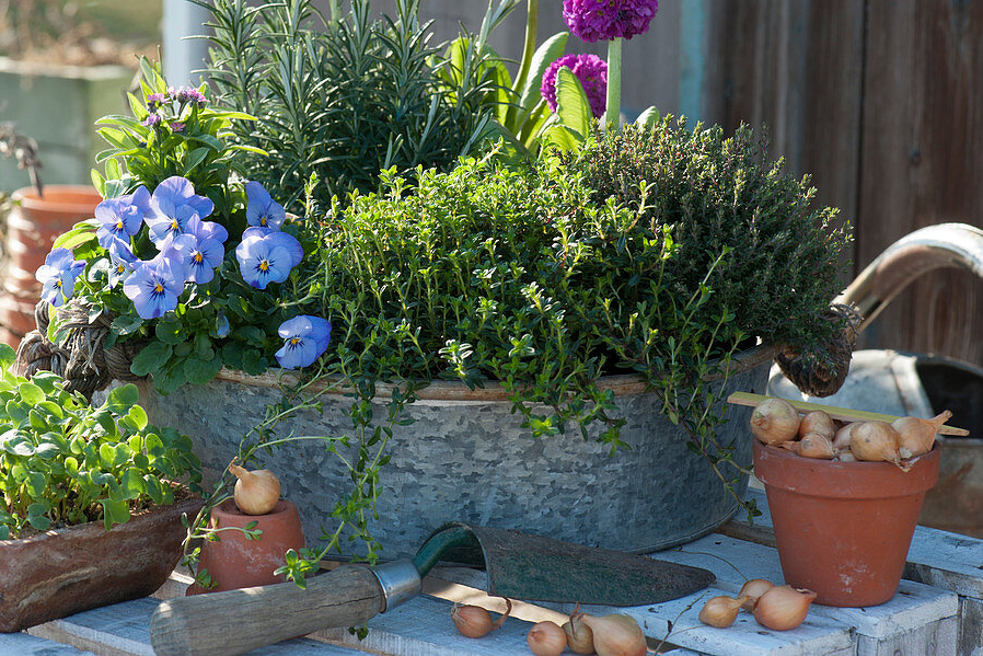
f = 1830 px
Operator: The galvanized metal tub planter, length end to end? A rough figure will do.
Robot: 0.32 m
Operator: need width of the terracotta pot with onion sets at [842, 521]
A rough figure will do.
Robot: 0.09 m
